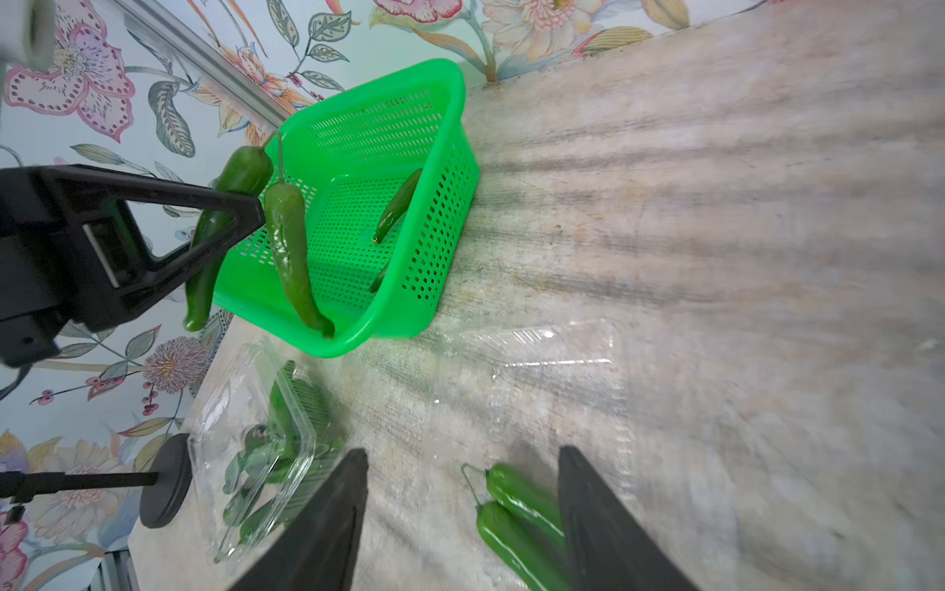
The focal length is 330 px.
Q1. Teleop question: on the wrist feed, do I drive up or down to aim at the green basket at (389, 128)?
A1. up

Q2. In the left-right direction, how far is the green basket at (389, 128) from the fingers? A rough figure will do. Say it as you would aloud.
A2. left by eighty-nine millimetres

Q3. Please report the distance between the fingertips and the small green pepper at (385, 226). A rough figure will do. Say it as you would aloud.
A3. three hundred nine millimetres

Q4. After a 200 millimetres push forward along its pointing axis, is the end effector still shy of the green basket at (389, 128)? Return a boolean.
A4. true

